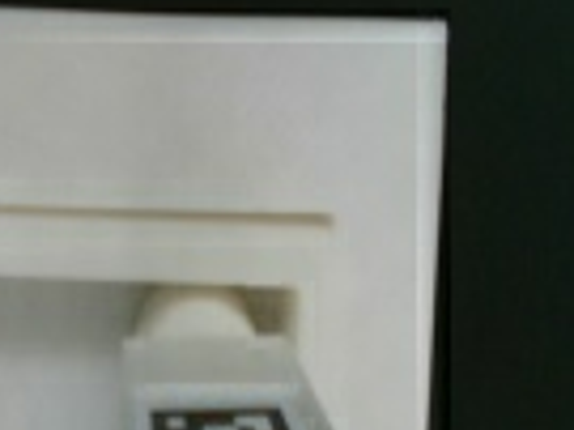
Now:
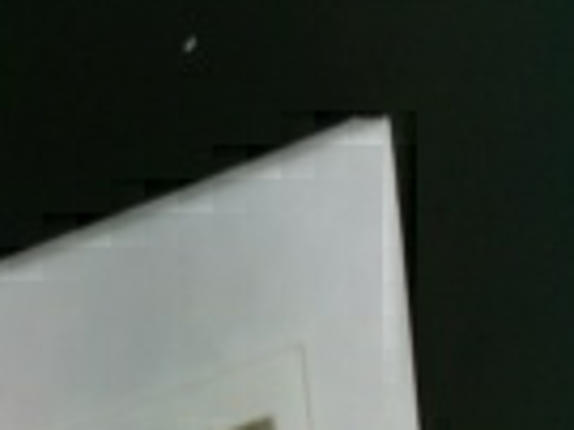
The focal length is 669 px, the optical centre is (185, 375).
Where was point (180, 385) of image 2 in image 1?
[204, 211]
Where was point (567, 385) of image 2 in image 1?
[562, 385]
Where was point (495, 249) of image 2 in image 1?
[516, 223]
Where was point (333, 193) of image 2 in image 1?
[383, 79]
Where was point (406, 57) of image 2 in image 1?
out of view
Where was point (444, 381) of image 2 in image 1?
[448, 333]
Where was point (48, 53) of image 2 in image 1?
out of view
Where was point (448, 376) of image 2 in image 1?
[453, 330]
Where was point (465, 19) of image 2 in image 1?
out of view
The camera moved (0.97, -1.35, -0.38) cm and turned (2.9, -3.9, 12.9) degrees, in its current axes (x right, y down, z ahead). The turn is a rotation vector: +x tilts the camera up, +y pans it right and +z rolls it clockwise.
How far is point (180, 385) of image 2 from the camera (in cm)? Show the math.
Match in image 1: (204, 211)
Lens distortion: small, but non-square pixels can throw off triangulation
Depth by eye ≈ 13.2 cm
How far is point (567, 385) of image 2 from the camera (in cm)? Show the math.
Match in image 1: (562, 385)
Lens distortion: small
Without the rotation = (562, 385) rotated by (-2.9, 3.9, -12.9) degrees = (620, 327)
Shift in y = 327 - 385 = -58 px
Pixels from centre = 327 - 375 = -48 px
Depth = (focal length · move down - pixels from centre · move ahead) / shift = (669 · (-1.35) - (-48) · (-0.38)) / (-58) = (-903.15 - 18.24) / (-58) = -921.39 / (-58) = 15.9 cm
